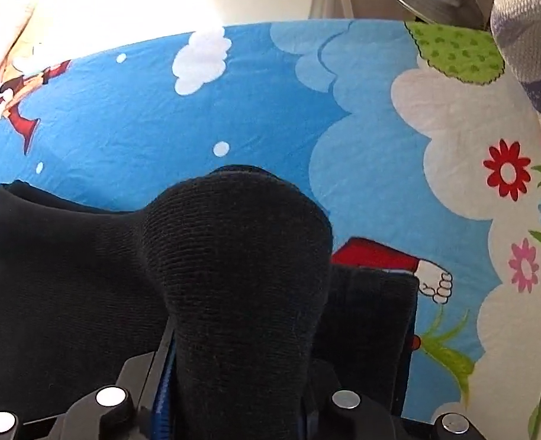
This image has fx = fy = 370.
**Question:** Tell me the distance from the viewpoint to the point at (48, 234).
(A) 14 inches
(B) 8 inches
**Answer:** (B)

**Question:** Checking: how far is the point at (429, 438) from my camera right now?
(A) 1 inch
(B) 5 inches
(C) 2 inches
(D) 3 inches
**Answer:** (D)

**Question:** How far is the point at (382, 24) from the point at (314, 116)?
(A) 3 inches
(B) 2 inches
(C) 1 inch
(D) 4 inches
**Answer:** (D)

